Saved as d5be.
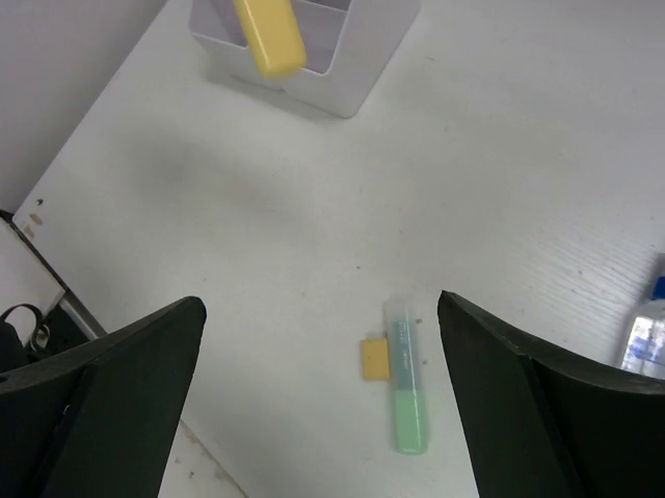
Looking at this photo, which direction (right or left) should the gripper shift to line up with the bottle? right
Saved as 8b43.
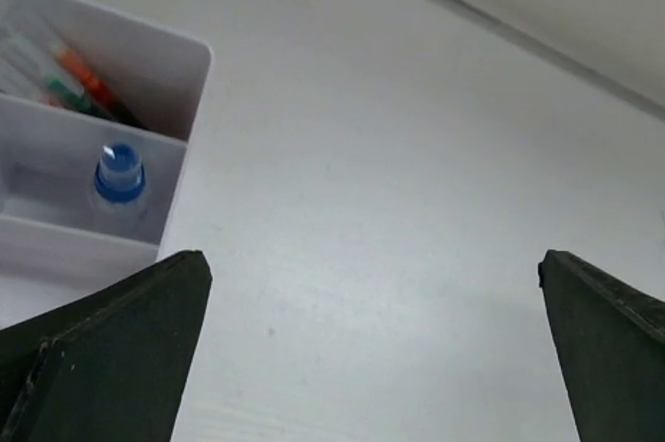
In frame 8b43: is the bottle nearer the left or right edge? left
